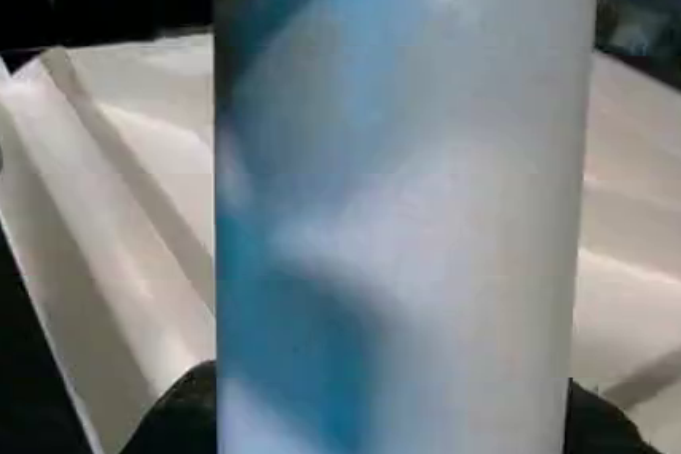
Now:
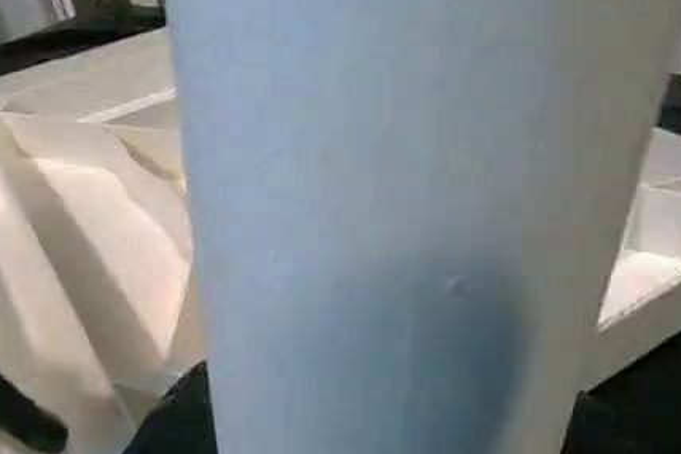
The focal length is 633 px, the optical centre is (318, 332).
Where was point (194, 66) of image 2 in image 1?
moved
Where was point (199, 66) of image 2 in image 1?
moved
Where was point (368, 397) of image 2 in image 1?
out of view
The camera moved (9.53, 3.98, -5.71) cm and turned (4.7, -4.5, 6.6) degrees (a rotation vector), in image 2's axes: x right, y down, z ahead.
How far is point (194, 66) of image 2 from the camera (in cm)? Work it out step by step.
Same point in image 1: it moved, so can't triangulate
Depth by eye ~ 4.8 cm
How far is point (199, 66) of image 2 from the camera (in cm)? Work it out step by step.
Same point in image 1: it moved, so can't triangulate
Depth by eye ~ 4.8 cm
